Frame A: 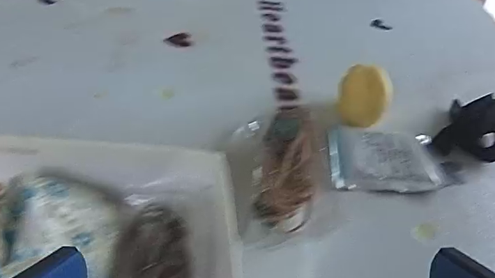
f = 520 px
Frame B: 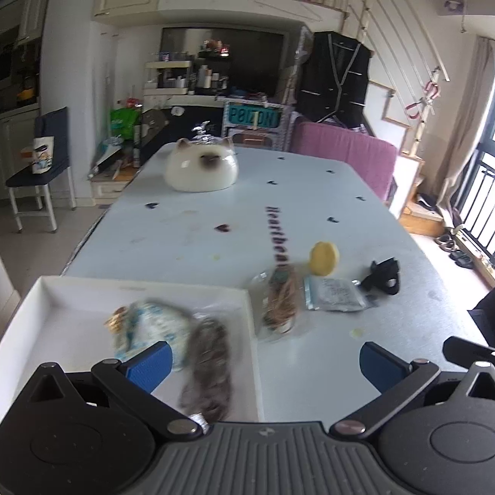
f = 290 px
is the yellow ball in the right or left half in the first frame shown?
right
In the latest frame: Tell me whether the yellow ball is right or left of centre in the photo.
right
